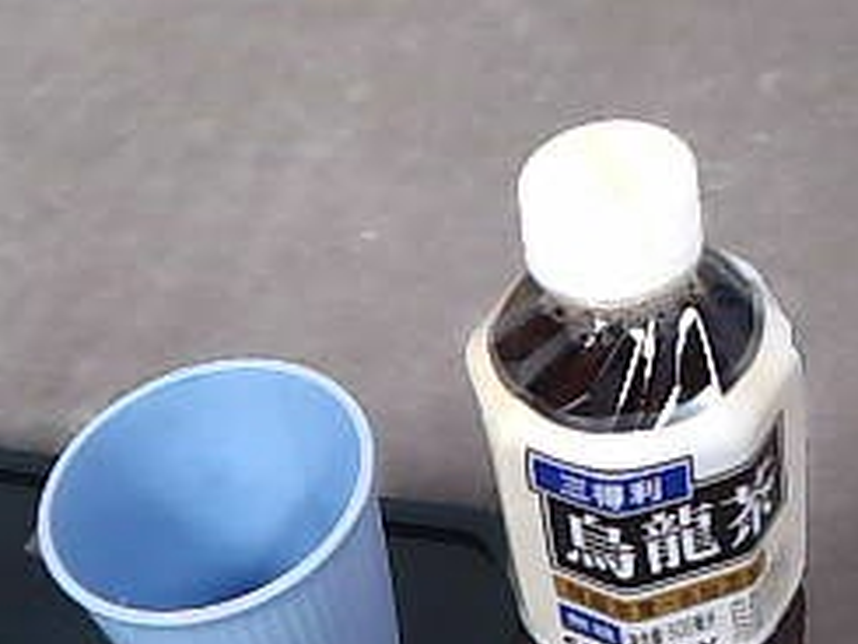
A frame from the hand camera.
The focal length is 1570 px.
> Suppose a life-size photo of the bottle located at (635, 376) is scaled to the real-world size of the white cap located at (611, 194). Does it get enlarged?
no
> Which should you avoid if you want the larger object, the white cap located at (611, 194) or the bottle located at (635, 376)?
the white cap
